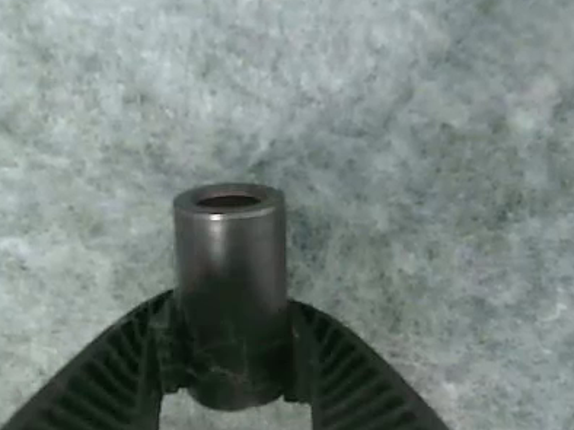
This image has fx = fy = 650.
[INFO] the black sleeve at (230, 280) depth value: 10 cm
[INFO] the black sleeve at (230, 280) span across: 2 cm
